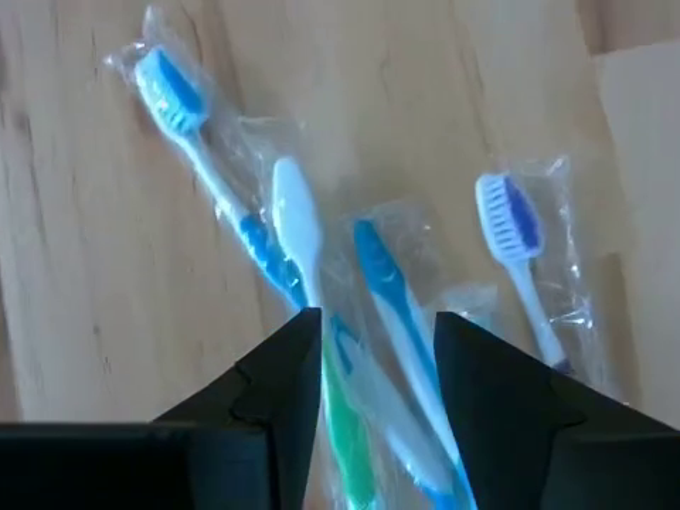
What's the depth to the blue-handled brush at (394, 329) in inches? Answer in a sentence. The distance from the camera to the blue-handled brush at (394, 329) comes out to 5.8 inches.
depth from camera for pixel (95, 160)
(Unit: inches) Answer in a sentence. The distance from the camera to pixel (95, 160) is 6.3 inches.
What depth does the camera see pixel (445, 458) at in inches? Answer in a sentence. The distance between the lens and pixel (445, 458) is 5.7 inches.
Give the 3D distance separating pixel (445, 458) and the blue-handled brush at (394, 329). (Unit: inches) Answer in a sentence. Taking depth into account, pixel (445, 458) and the blue-handled brush at (394, 329) are 1.7 inches apart.
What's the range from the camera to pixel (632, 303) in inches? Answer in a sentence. Looking through the camera, pixel (632, 303) is about 6.1 inches away.
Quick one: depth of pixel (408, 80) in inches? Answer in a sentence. From the lens, pixel (408, 80) is about 6.4 inches away.
